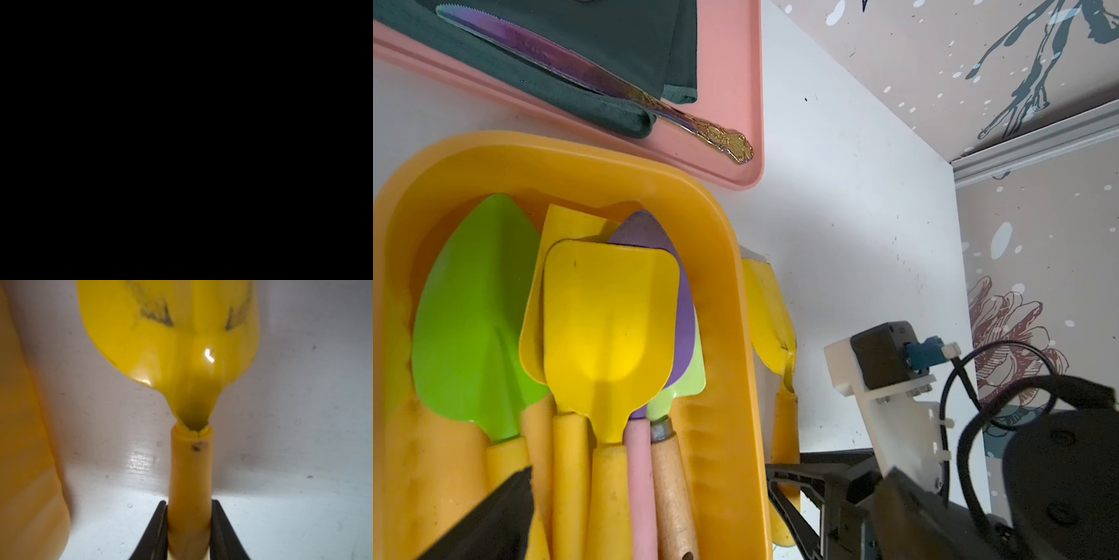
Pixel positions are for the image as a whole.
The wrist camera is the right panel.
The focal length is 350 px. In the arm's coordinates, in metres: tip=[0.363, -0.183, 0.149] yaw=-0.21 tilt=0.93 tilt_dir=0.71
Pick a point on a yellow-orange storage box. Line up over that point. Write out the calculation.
Yellow-orange storage box: at (537, 150)
Spot straight below the gripper: (576, 433)
Error right in the picture ≈ -0.037 m
Error up in the picture ≈ 0.113 m
Picture right, in the arm's axes = (cos(yaw), sin(yaw)) = (cos(-0.21), sin(-0.21)) = (0.978, -0.208)
Picture up, in the arm's axes = (-sin(yaw), cos(yaw)) = (0.208, 0.978)
Move = error right × picture right + error up × picture up = -0.037 × (0.978, -0.208) + 0.113 × (0.208, 0.978) = (-0.013, 0.118) m
Target = tip + move = (0.363, -0.183) + (-0.013, 0.118) = (0.350, -0.065) m
Distance to move = √((-0.013)² + 0.118²) = 0.119 m
Lined up already (within 0.02 m)? 0.119 ≥ 0.02, so no
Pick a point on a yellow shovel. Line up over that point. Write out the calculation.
Yellow shovel: at (767, 313)
Spot straight below the gripper: (576, 433)
Error right in the picture ≈ 0.143 m
Error up in the picture ≈ 0.069 m
Picture right, in the arm's axes = (cos(yaw), sin(yaw)) = (cos(-0.21), sin(-0.21)) = (0.978, -0.208)
Picture up, in the arm's axes = (-sin(yaw), cos(yaw)) = (0.208, 0.978)
Move = error right × picture right + error up × picture up = 0.143 × (0.978, -0.208) + 0.069 × (0.208, 0.978) = (0.154, 0.038) m
Target = tip + move = (0.363, -0.183) + (0.154, 0.038) = (0.517, -0.145) m
Distance to move = √(0.154² + 0.038²) = 0.159 m
Lined up already (within 0.02 m)? 0.159 ≥ 0.02, so no
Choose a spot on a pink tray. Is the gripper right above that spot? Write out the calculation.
Pink tray: at (728, 58)
Spot straight below the gripper: (576, 433)
Error right in the picture ≈ 0.117 m
Error up in the picture ≈ 0.284 m
Picture right, in the arm's axes = (cos(yaw), sin(yaw)) = (cos(-0.21), sin(-0.21)) = (0.978, -0.208)
Picture up, in the arm's axes = (-sin(yaw), cos(yaw)) = (0.208, 0.978)
Move = error right × picture right + error up × picture up = 0.117 × (0.978, -0.208) + 0.284 × (0.208, 0.978) = (0.173, 0.253) m
Target = tip + move = (0.363, -0.183) + (0.173, 0.253) = (0.536, 0.070) m
Distance to move = √(0.173² + 0.253²) = 0.306 m
Lined up (within 0.02 m)? 0.306 ≥ 0.02, so no
